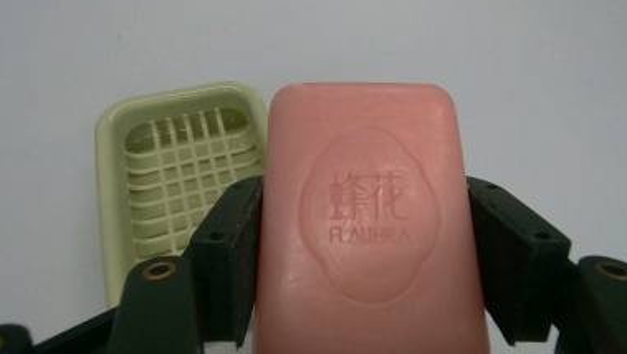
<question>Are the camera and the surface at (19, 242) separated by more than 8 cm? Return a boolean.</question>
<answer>true</answer>
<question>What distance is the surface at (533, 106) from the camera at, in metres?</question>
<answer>Approximately 0.253 m.</answer>
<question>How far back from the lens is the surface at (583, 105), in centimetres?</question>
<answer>It's 25.7 cm away.</answer>
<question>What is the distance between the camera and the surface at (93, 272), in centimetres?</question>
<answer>17.5 cm from the camera.</answer>
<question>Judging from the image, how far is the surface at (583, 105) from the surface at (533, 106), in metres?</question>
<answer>Close to 0.041 m.</answer>
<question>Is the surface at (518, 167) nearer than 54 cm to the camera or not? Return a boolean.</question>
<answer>true</answer>
